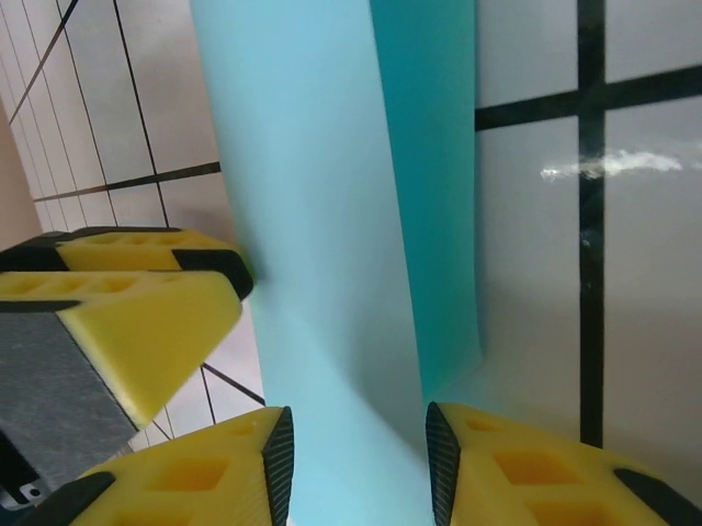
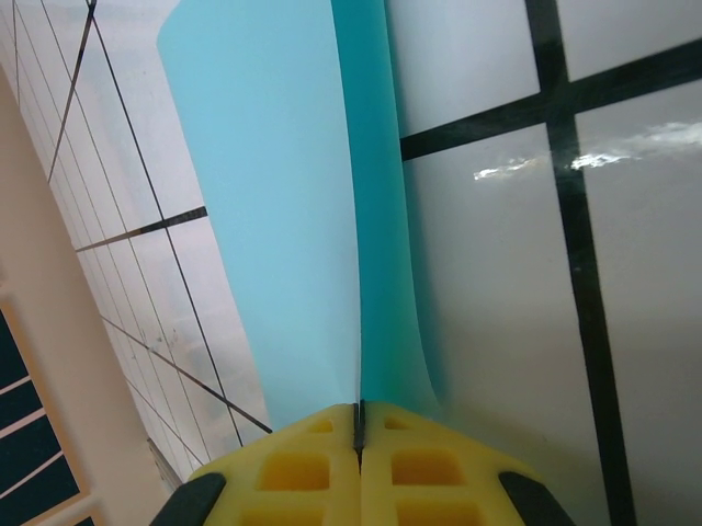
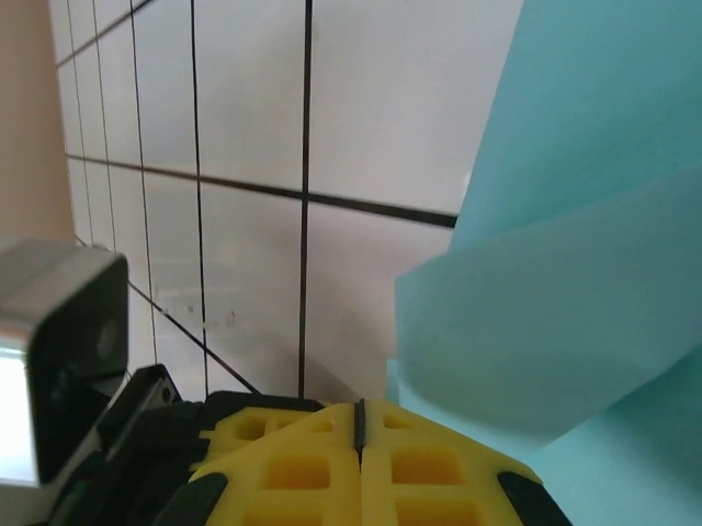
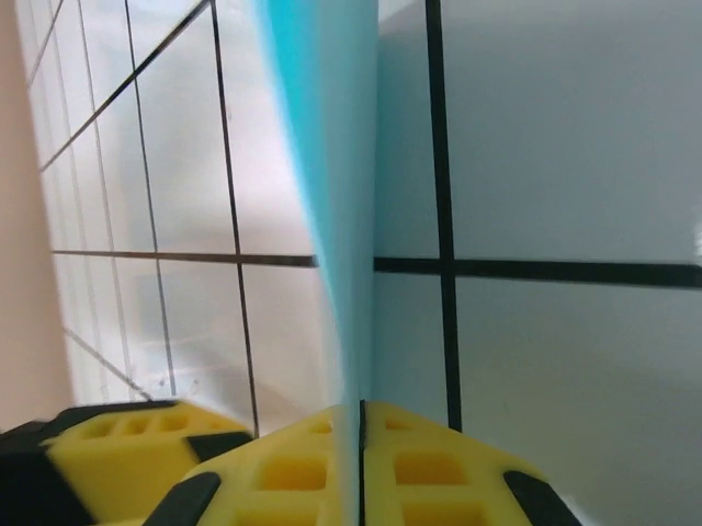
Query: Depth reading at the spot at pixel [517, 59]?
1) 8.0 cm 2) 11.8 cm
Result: 1)
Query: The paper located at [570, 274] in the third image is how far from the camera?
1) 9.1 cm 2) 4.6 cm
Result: 1)
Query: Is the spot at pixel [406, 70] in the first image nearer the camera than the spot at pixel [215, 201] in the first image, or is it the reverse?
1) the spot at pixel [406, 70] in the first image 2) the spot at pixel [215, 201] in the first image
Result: 1)
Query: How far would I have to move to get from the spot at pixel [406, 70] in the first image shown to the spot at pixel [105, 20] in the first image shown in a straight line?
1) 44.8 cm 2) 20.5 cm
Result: 2)
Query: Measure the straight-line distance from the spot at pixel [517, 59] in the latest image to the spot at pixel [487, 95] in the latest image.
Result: 0.8 cm
